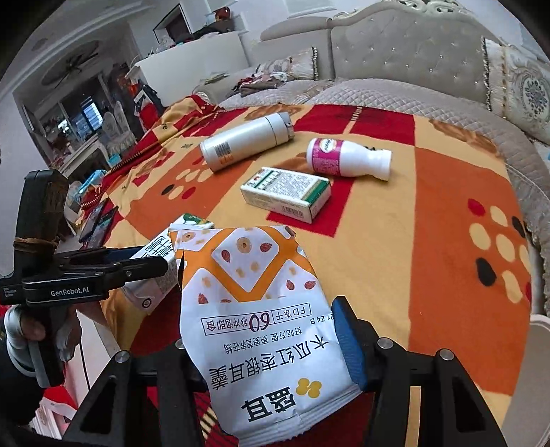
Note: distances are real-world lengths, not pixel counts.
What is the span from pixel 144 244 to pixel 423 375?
370 millimetres

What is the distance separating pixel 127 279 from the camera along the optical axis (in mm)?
143

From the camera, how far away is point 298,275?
0.117m

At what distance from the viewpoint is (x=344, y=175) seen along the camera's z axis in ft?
0.894

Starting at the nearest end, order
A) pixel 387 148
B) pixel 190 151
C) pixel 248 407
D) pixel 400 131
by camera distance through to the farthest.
pixel 248 407 < pixel 387 148 < pixel 400 131 < pixel 190 151

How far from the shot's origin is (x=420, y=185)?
0.775 feet

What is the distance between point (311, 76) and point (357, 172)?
1583 mm

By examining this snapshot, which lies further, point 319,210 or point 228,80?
point 228,80

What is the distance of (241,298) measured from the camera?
9.3 centimetres

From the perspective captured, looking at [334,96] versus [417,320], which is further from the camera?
[334,96]

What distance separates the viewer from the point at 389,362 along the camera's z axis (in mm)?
59

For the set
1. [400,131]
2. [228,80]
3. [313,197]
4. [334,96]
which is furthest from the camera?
[228,80]

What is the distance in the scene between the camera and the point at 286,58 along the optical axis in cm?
142.1

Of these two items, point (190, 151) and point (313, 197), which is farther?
point (190, 151)

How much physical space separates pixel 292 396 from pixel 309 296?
0.054m

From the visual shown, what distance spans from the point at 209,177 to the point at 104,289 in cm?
30.3

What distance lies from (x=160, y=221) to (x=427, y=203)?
0.397m

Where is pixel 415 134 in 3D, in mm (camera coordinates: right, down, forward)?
(264, -177, 327)

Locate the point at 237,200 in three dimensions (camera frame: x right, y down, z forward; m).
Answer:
(-0.053, -0.034, 0.310)

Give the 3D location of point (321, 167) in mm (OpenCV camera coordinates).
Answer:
(61, -74, 275)

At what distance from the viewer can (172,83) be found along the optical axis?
1.372 metres

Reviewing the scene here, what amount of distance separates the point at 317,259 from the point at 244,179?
0.645 ft

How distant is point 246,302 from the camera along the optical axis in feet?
0.305
